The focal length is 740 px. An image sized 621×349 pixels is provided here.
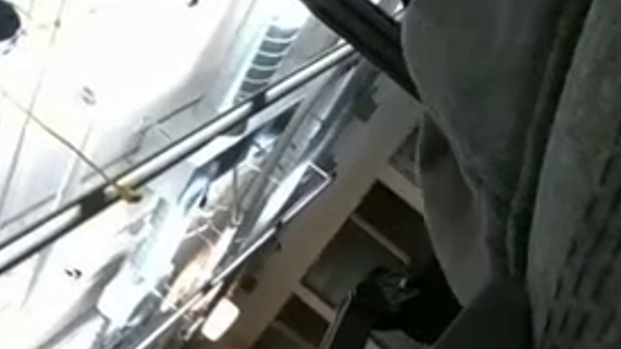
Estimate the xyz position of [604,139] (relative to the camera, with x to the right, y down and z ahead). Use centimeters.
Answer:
(3.2, -0.4, 7.6)

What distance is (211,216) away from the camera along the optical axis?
492.0 centimetres

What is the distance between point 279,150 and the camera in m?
4.949

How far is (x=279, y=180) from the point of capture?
16.148 feet

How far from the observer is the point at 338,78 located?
492.8cm

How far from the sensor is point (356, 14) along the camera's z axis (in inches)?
25.81

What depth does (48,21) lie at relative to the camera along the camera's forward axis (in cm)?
330.2

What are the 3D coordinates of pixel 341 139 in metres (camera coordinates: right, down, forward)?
(0.221, -0.231, 4.892)

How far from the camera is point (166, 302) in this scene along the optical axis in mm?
4918

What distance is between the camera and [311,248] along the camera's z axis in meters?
4.808

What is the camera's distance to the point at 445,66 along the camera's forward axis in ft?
0.425

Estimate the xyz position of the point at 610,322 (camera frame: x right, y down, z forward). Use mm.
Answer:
(29, 15, 67)
